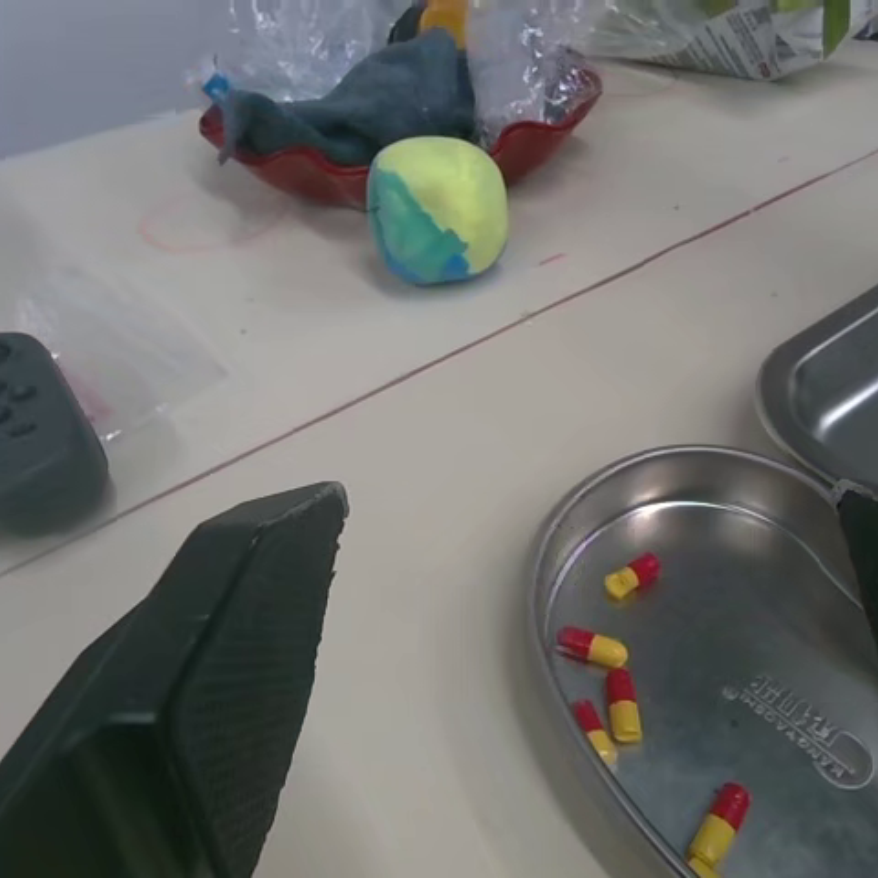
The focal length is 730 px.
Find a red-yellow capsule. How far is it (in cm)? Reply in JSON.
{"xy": [582, 714], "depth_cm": 19.0}
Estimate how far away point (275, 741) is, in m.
0.07
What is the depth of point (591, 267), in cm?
35.8
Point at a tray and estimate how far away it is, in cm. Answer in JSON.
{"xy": [752, 657], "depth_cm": 20.5}
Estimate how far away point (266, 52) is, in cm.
40.1
